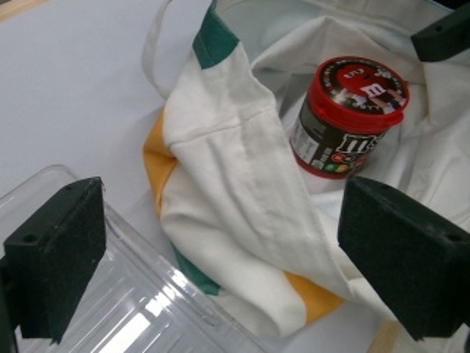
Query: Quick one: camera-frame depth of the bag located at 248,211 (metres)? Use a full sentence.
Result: The bag located at 248,211 is at a depth of 0.178 metres.
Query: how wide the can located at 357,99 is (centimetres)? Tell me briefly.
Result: In reality, the can located at 357,99 is 5.6 centimetres wide.
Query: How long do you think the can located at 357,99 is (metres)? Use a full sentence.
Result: The real-world length of the can located at 357,99 comes to approximately 0.093 metres.
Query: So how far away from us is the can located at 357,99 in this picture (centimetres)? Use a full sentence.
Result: The camera is separated from the can located at 357,99 by 21.0 centimetres.
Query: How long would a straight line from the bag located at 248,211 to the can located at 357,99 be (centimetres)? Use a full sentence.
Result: The straight-line distance between the bag located at 248,211 and the can located at 357,99 is 11.0 centimetres.
